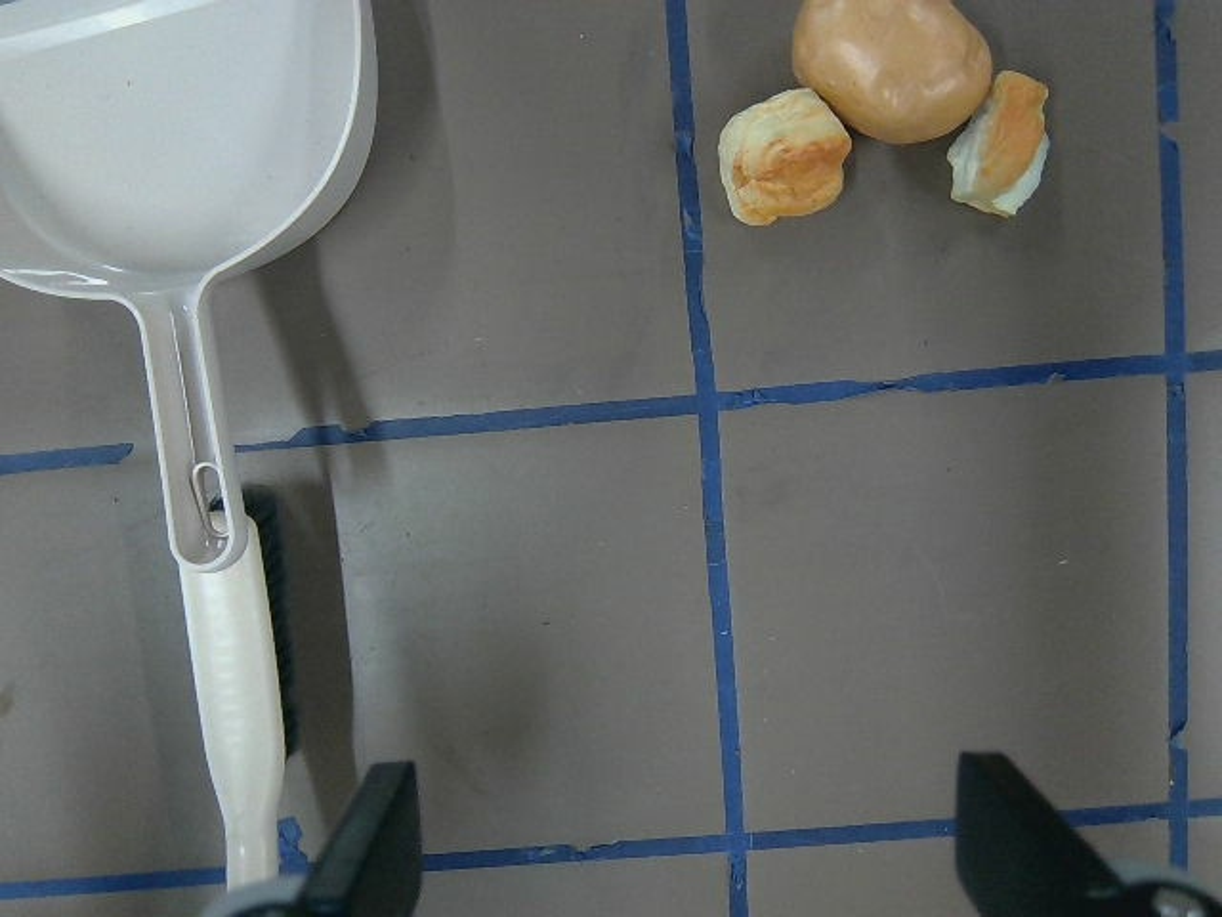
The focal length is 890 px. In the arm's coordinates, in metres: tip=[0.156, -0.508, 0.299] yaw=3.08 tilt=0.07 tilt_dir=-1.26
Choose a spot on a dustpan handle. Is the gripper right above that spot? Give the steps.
Dustpan handle: pixel (176, 325)
Going straight down, the gripper lands at: (655, 542)
Gap right in the image ≈ -0.212 m
Gap up in the image ≈ 0.111 m
Image right, in the arm's axes = (cos(yaw), sin(yaw)) = (cos(3.08), sin(3.08)) = (-0.998, 0.062)
Image up, in the arm's axes = (-sin(yaw), cos(yaw)) = (-0.062, -0.998)
Move = gap right × image right + gap up × image up = -0.212 × (-0.998, 0.062) + 0.111 × (-0.062, -0.998) = (0.205, -0.124) m
Target = tip + move = (0.156, -0.508) + (0.205, -0.124) = (0.361, -0.632) m
Distance to move = √(0.205² + (-0.124)²) = 0.240 m
Lined up (within 0.02 m)? 0.240 ≥ 0.02, so no
